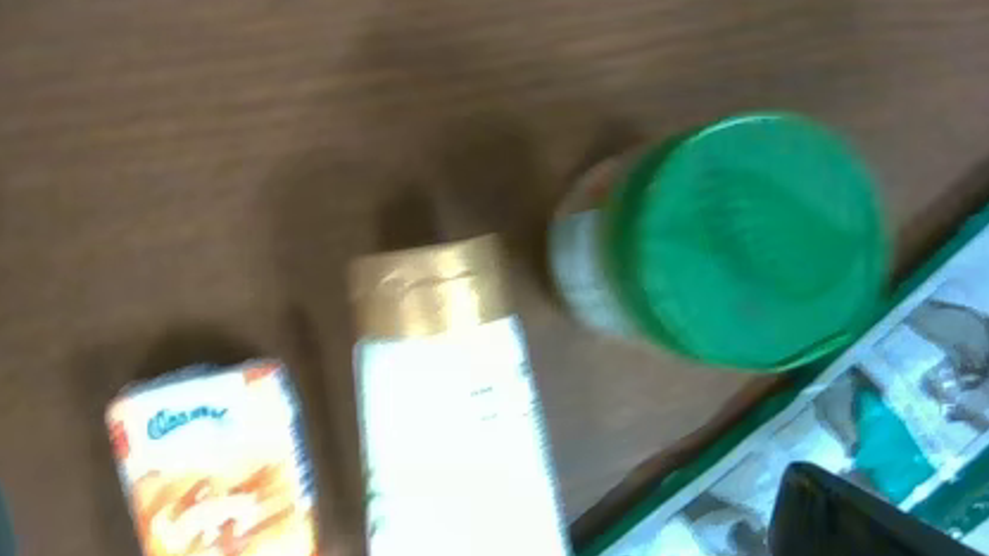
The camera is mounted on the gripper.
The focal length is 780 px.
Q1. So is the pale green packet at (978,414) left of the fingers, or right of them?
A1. right

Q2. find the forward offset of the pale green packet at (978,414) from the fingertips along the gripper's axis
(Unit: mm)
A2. 144

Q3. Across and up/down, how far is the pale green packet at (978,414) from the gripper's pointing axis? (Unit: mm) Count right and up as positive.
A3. (205, -101)

